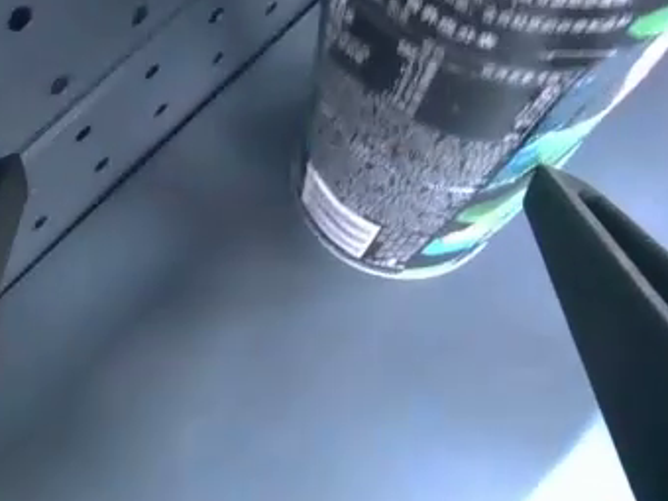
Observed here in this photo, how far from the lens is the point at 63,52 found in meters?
0.131

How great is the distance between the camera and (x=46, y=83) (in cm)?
13.3

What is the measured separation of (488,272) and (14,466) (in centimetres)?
14.9

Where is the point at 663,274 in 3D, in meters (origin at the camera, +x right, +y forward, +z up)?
(0.048, 0.104, -0.003)

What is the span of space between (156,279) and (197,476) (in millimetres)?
57

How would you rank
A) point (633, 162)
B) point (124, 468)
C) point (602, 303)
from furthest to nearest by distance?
point (633, 162) > point (124, 468) > point (602, 303)

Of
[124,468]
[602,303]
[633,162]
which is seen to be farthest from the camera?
[633,162]

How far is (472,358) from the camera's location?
0.198 metres

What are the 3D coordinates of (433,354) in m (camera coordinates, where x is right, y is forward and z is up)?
(0.028, 0.196, -0.030)

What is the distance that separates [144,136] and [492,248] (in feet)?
0.369

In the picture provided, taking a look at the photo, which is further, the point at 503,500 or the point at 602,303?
the point at 503,500

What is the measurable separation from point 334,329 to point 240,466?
0.047 meters

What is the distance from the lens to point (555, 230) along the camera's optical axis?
0.119 metres

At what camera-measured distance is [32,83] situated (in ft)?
0.424

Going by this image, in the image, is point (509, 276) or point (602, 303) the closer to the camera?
point (602, 303)

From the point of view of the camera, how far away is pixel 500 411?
195mm

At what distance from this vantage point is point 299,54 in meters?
0.217

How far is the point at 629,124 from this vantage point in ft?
0.757

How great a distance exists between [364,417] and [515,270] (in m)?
0.066

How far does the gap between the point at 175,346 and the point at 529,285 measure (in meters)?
0.108

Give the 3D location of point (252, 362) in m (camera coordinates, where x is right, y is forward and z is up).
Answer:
(-0.024, 0.185, -0.032)

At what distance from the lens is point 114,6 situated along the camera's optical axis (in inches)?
5.28

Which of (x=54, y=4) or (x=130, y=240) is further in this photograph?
(x=130, y=240)
